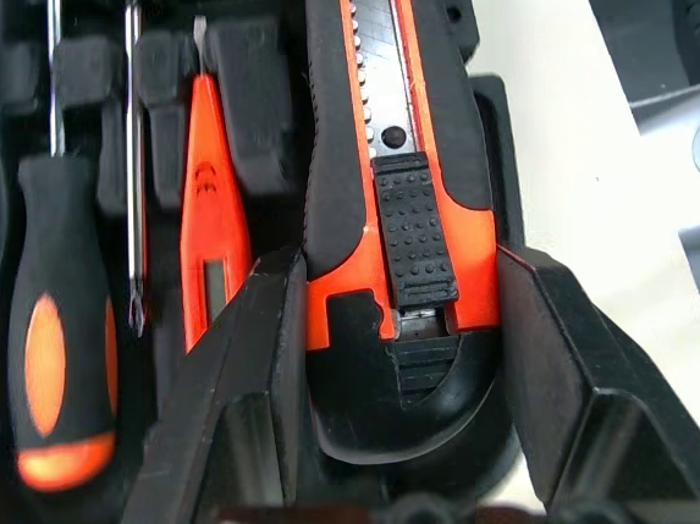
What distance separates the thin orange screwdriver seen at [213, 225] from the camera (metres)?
0.113 metres.
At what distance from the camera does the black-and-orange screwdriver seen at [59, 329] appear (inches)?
4.3 inches.
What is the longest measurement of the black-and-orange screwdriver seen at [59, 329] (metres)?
0.091 metres.
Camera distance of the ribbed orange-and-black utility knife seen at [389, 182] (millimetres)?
100 millimetres.
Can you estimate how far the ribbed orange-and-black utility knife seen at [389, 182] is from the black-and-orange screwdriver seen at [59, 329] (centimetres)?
8.2 centimetres.
